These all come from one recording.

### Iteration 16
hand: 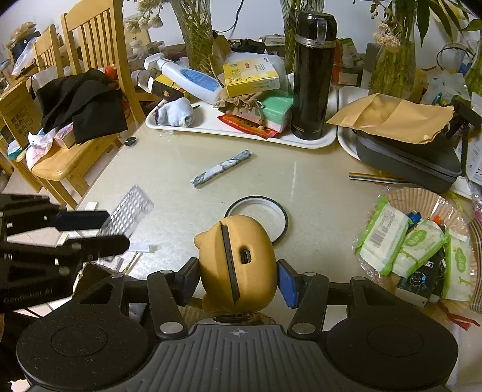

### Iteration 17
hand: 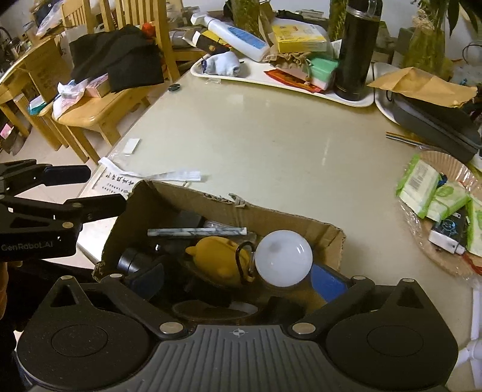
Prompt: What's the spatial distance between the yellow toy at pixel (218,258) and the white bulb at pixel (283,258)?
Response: Just about 6.0 centimetres.

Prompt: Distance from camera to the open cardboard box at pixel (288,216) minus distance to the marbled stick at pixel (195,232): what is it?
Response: My estimate is -4.4 centimetres.

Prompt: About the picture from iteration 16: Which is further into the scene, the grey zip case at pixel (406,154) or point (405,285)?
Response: The grey zip case at pixel (406,154) sits farther back.

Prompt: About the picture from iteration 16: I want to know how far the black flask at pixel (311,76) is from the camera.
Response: Maybe 29.4 centimetres.

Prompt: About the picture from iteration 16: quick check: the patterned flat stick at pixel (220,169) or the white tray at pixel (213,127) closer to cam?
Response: Looks like the patterned flat stick.

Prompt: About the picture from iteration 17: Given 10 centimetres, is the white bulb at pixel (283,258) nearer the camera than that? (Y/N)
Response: N

